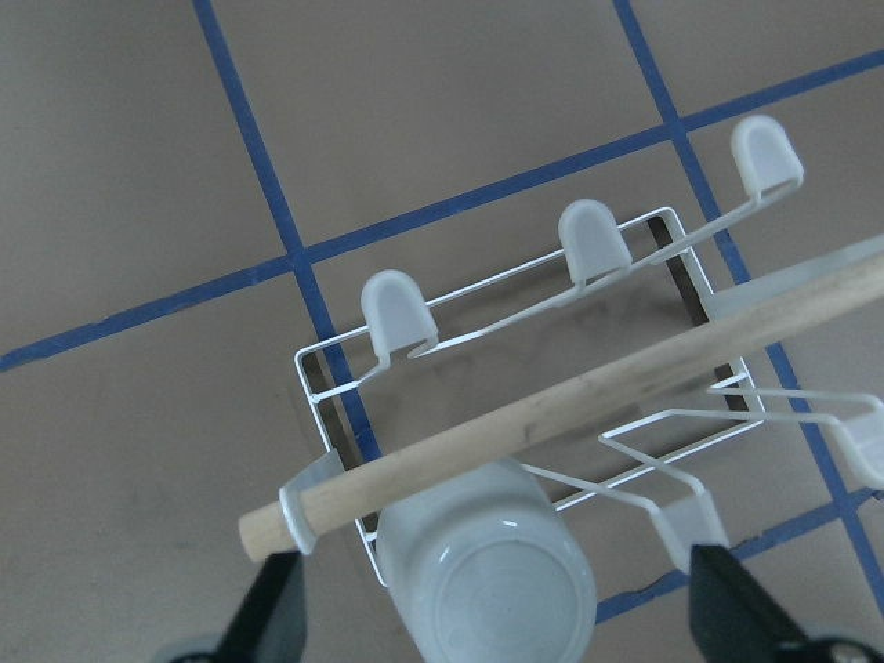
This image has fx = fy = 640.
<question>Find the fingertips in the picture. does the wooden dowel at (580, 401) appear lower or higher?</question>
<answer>higher</answer>
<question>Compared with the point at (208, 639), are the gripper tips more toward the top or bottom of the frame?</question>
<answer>top</answer>
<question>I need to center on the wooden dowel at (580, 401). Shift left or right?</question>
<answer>right</answer>
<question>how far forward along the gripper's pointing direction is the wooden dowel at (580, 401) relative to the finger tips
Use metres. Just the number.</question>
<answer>0.028</answer>
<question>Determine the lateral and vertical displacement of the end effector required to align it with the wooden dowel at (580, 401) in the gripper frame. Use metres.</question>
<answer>0.027 right, 0.035 up</answer>
